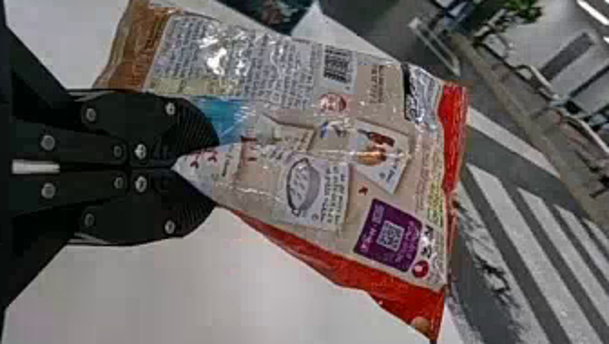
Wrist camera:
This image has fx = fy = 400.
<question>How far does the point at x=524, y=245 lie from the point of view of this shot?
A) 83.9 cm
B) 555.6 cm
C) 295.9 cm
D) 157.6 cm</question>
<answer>C) 295.9 cm</answer>
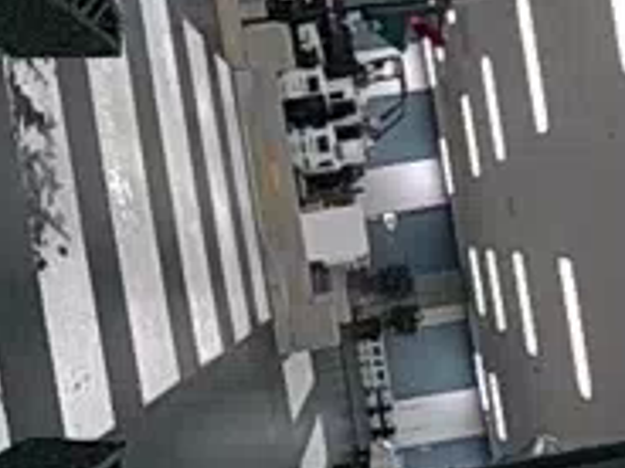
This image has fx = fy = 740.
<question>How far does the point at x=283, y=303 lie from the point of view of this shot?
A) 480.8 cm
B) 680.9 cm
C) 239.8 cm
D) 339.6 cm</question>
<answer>B) 680.9 cm</answer>
